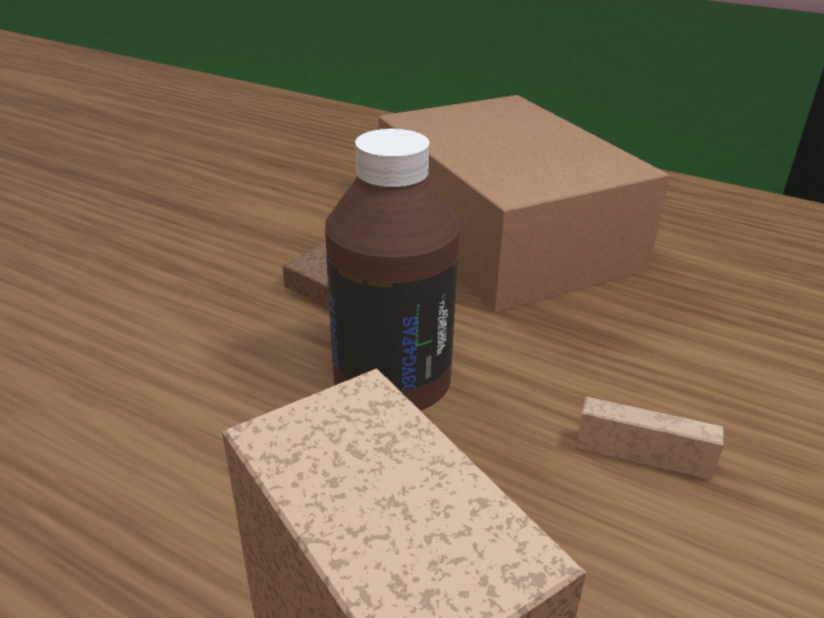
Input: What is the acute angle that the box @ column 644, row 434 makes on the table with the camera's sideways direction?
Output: 19 deg
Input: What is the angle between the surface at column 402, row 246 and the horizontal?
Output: 56 deg
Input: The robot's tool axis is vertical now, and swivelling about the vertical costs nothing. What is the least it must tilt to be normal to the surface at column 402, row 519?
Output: 0 deg
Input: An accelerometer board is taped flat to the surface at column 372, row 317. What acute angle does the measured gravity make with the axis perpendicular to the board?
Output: 90 deg
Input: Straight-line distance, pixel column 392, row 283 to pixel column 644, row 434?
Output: 12 centimeters
